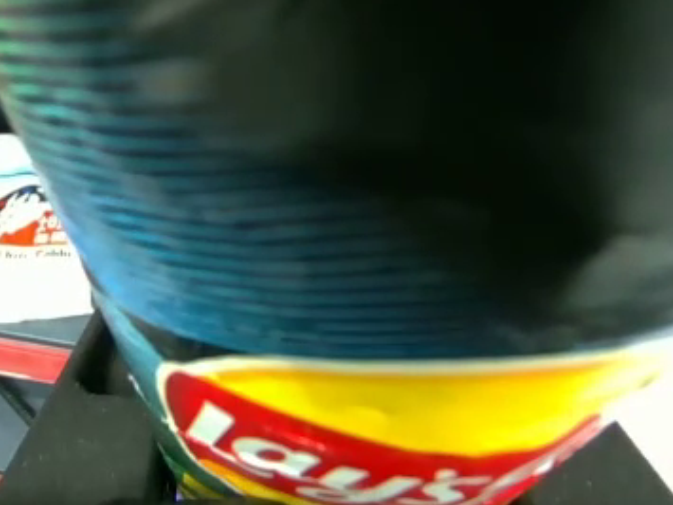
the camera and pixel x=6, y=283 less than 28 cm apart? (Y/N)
N

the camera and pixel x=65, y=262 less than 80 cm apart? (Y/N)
Y

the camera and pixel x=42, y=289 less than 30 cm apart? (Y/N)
N

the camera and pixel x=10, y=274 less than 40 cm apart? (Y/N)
N

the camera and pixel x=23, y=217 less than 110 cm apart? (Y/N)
Y

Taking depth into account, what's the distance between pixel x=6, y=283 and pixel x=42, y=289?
3.9 cm

